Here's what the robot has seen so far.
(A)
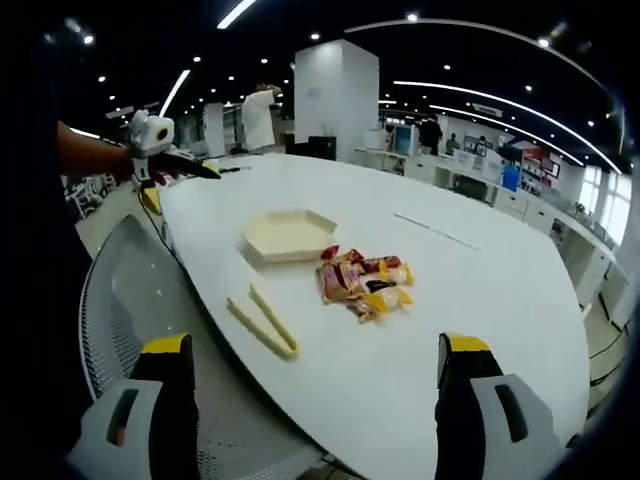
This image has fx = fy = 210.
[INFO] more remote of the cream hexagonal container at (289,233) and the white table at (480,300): the cream hexagonal container
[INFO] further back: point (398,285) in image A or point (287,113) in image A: point (287,113) in image A
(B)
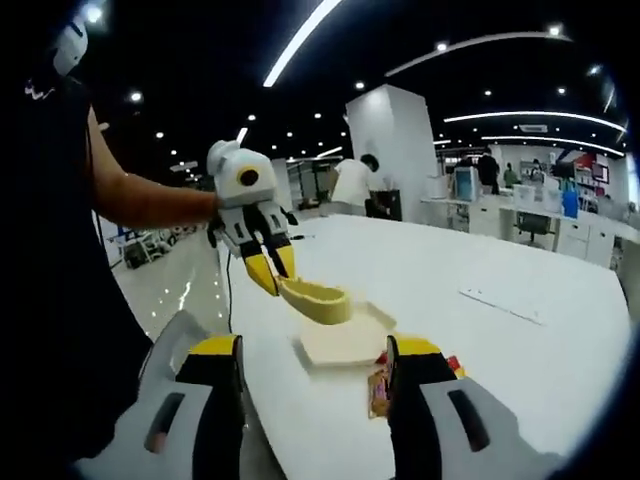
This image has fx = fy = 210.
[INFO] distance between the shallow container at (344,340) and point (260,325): 0.231 metres
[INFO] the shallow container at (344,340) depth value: 0.424 metres
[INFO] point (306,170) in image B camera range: 5.881 metres
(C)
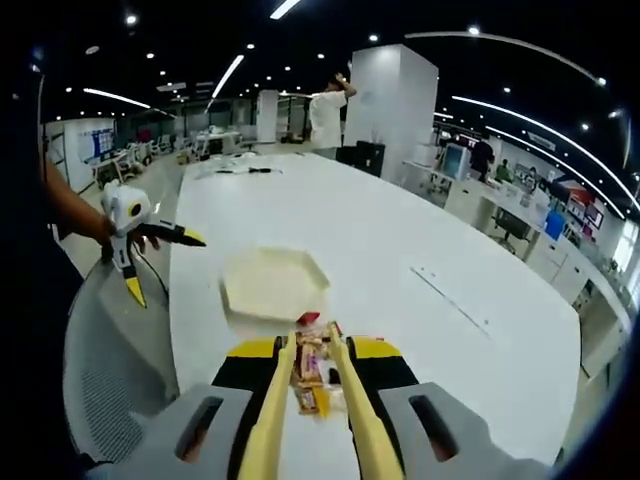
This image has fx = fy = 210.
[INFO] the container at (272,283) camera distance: 0.438 metres
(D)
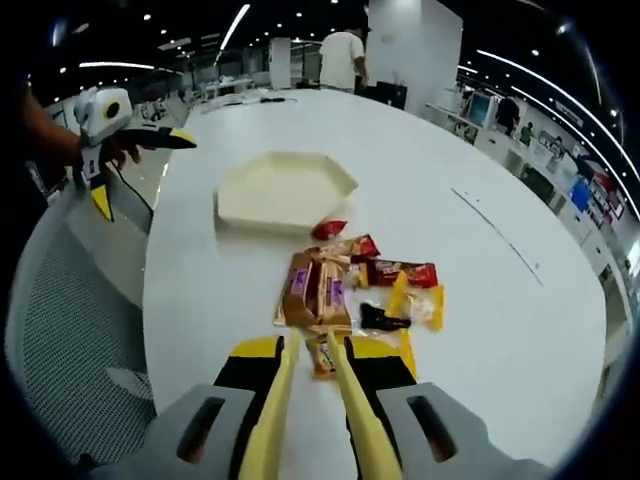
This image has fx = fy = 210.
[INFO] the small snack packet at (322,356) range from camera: 0.161 metres
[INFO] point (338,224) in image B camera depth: 1.631 metres
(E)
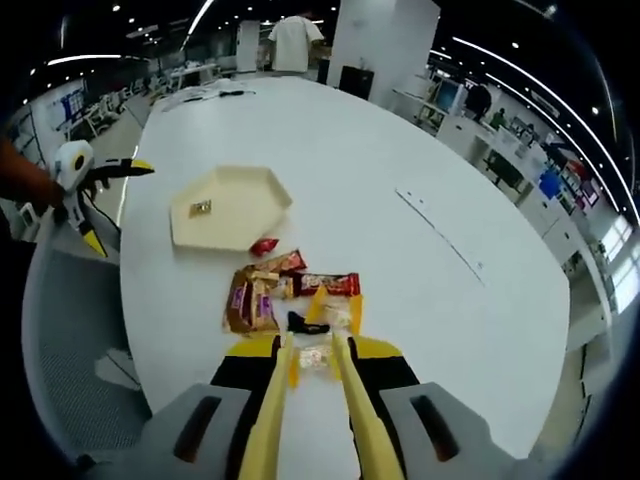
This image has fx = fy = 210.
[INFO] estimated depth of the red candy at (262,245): 0.293 metres
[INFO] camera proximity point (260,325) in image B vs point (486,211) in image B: point (260,325) in image B
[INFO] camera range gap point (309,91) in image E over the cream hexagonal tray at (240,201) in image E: 0.646 metres
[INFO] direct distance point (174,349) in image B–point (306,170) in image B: 6.067 metres
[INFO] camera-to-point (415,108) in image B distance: 2.609 metres
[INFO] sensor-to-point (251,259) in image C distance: 0.475 metres
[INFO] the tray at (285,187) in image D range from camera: 0.337 metres
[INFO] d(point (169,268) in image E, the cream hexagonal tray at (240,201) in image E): 0.173 metres
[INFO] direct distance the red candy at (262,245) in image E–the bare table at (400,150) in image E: 0.569 metres
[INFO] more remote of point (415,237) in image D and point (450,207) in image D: point (450,207) in image D
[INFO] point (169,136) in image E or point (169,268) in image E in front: point (169,268) in image E
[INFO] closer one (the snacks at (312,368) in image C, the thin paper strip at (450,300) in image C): the snacks
